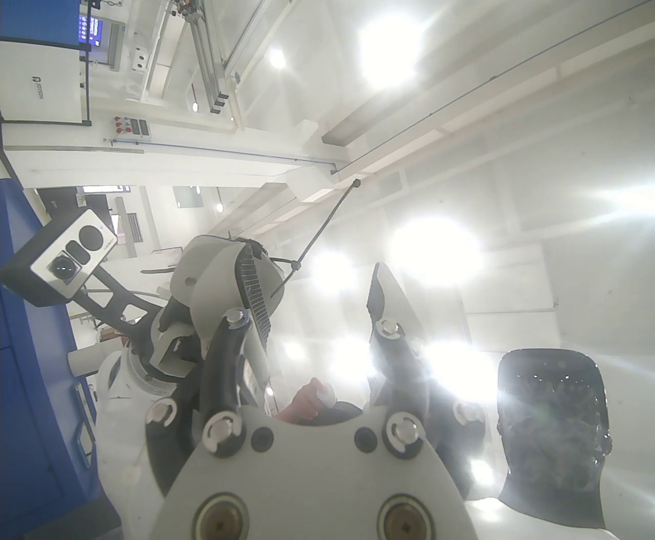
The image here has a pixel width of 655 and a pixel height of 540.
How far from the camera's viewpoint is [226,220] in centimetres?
782.1

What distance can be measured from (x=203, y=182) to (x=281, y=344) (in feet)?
18.217

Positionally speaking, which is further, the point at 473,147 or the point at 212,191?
the point at 212,191

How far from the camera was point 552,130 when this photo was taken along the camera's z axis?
342.6 centimetres

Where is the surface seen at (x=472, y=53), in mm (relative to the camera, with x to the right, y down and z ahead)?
(2315, -3238, 3400)

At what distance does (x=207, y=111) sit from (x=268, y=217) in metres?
3.026

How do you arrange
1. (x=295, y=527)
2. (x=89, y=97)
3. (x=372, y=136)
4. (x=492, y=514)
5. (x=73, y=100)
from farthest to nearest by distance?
(x=372, y=136) → (x=89, y=97) → (x=73, y=100) → (x=492, y=514) → (x=295, y=527)

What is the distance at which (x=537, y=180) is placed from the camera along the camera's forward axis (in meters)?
3.732

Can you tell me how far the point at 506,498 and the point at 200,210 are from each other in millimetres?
8923

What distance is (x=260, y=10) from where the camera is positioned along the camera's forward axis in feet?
10.766

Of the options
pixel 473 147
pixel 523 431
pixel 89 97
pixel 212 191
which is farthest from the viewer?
pixel 212 191

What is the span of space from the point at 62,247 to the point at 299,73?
17.971 feet

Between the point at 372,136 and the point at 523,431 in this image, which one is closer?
the point at 523,431

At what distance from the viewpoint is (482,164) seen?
13.834ft

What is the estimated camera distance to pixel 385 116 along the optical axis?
4.662 m

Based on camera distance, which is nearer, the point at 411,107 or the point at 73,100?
the point at 73,100

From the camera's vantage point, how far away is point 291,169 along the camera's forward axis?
16.363 ft

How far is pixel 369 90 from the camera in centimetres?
419.9

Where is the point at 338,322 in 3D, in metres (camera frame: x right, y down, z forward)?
(0.552, 1.434, 6.670)

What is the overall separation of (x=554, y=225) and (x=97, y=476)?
548.6cm

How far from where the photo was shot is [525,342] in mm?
4314

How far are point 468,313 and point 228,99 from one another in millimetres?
6085

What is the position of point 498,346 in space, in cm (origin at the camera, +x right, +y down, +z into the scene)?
(351.0, 150.7, 461.9)
